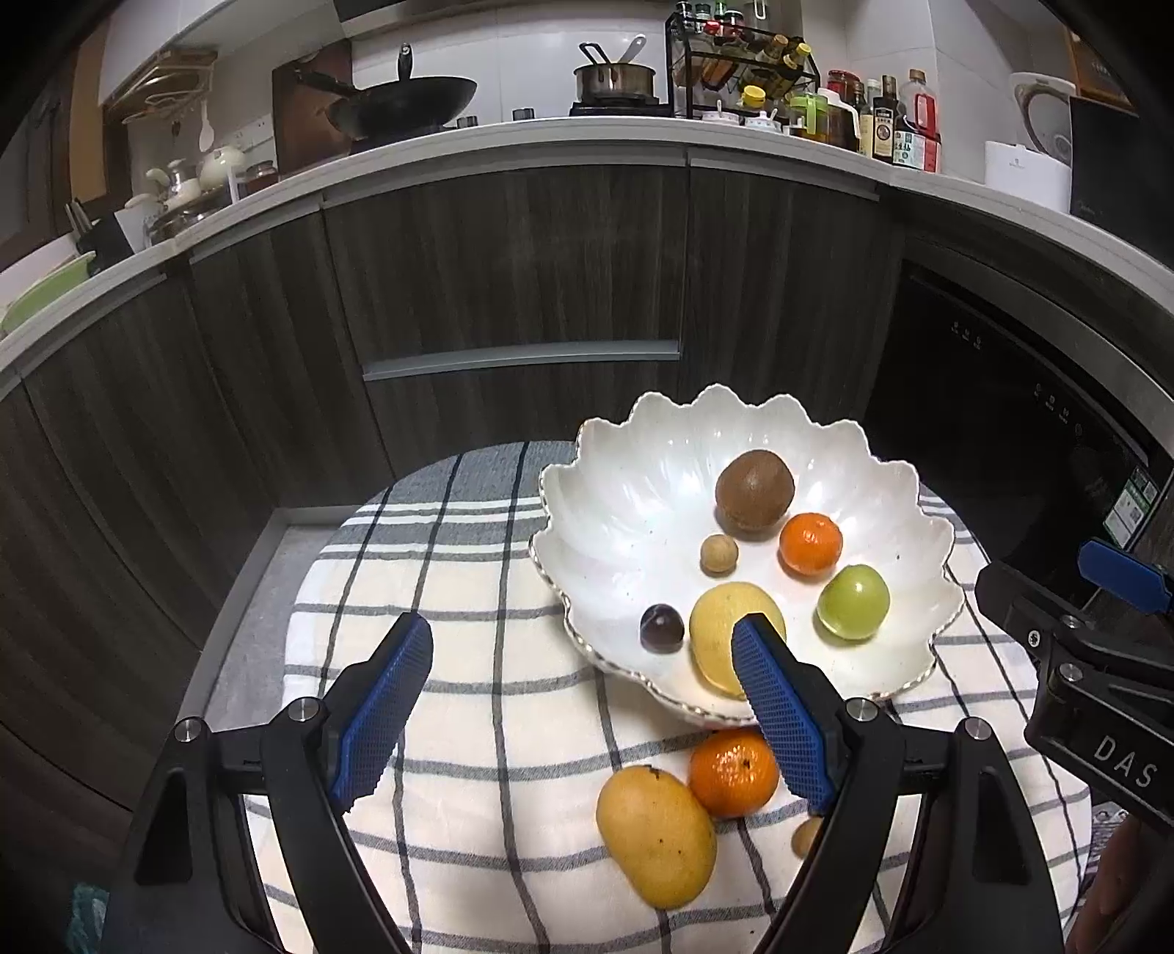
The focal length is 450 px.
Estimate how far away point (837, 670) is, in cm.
23.5
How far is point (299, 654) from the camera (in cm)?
26.4
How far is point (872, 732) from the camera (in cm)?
6.2
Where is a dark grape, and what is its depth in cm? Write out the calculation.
Position in the image: (661, 626)
Opposite edges: (662, 603), (662, 654)
Size in pixels = 654 - 603 = 51 px
Real size ≈ 3.0 cm
Depth = focal length × real size / size in pixels = 450 × 3.0 / 51 = 26.5 cm
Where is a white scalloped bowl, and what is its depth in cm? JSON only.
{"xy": [632, 507], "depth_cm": 34.3}
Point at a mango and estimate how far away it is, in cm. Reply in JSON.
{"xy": [655, 835], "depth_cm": 15.8}
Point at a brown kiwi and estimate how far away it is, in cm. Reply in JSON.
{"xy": [754, 490], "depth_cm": 30.3}
